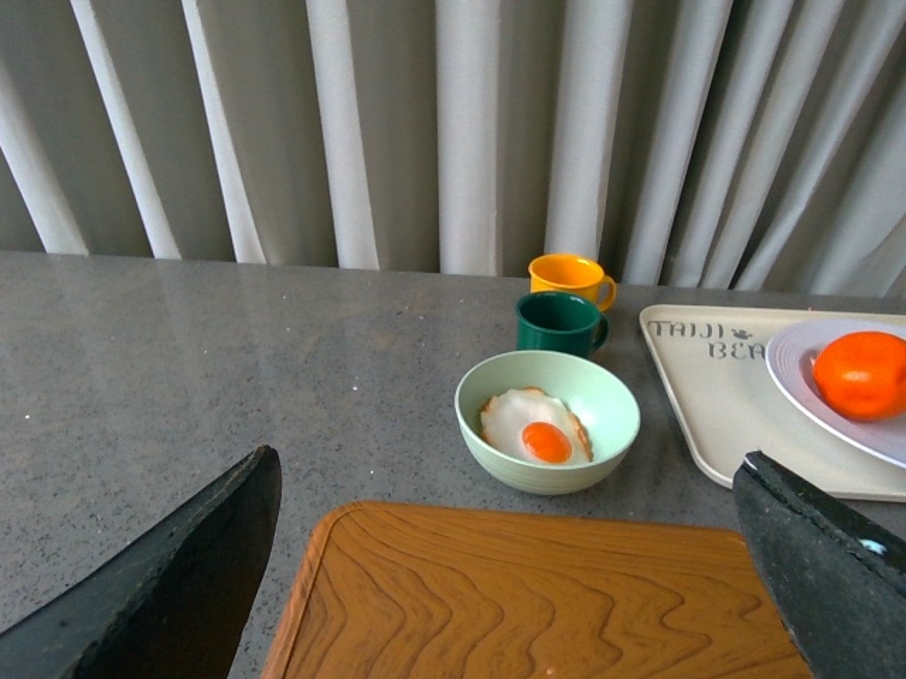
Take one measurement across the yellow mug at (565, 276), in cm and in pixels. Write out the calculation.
Real size ≈ 9.7 cm
Edges: (528, 266), (616, 290)
Size in pixels = √((616 - 528)² + (290 - 266)²) = 91 px
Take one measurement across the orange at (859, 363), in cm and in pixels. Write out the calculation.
Real size ≈ 7.2 cm
Edges: (859, 333), (859, 419)
Size in pixels = 419 - 333 = 86 px
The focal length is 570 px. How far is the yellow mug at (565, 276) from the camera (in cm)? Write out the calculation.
Distance = focal length · real size / size in pixels = 570 · 9.7 / 91 = 60.8 cm
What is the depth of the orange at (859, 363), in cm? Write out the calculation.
Distance = focal length · real size / size in pixels = 570 · 7.2 / 86 = 47.7 cm
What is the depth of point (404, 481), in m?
0.414
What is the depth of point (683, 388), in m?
0.515
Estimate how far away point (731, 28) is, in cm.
53.5
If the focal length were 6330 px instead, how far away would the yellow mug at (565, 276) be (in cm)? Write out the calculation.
Distance = focal length · real size / size in pixels = 6330 · 9.7 / 91 = 674.7 cm
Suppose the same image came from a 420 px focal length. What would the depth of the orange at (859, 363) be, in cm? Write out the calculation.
Distance = focal length · real size / size in pixels = 420 · 7.2 / 86 = 35.2 cm
